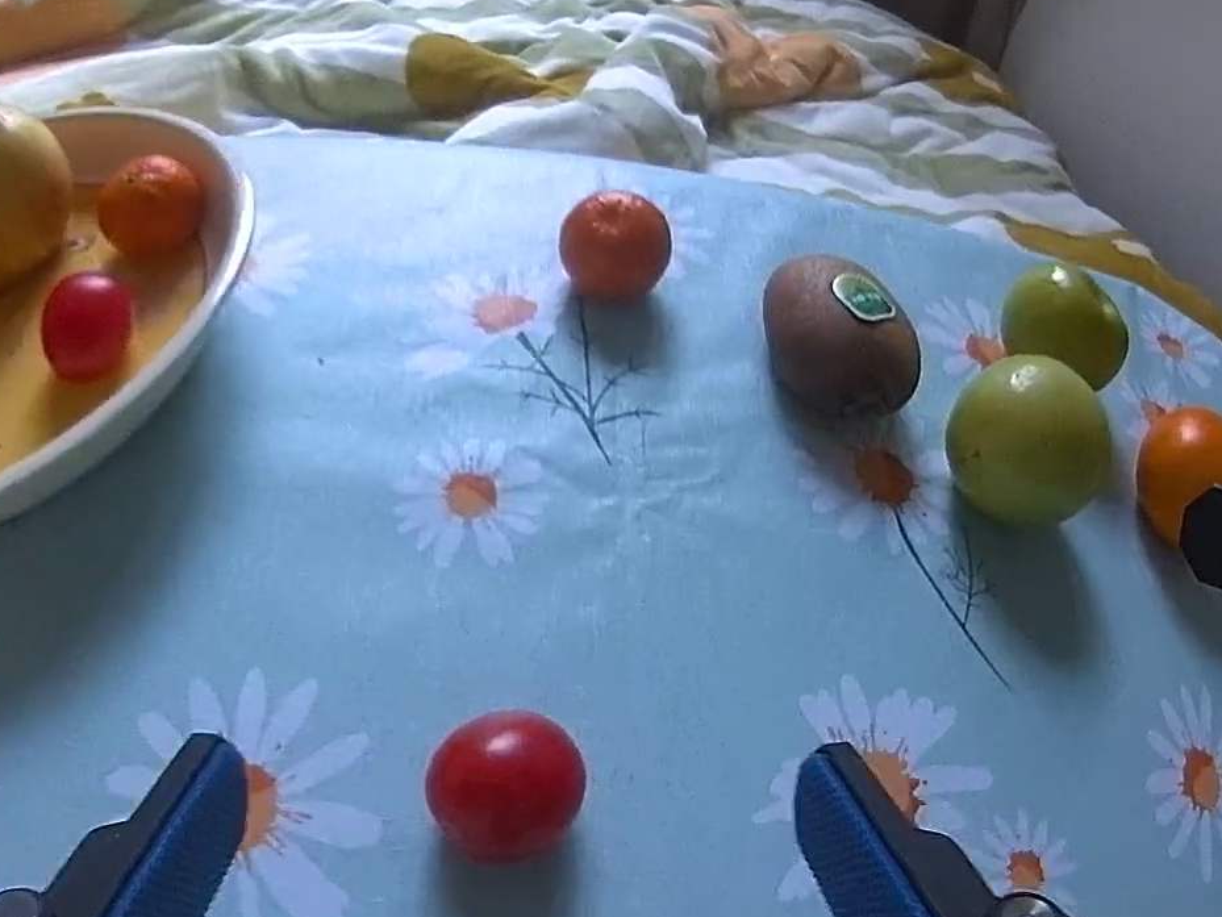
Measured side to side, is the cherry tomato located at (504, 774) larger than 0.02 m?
Yes.

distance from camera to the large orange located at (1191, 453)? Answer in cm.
21.6 cm.

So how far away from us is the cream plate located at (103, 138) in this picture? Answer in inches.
10.1 in.

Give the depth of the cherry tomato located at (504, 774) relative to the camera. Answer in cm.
15.3 cm.

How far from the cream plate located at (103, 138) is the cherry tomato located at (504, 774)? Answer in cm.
27.4 cm.

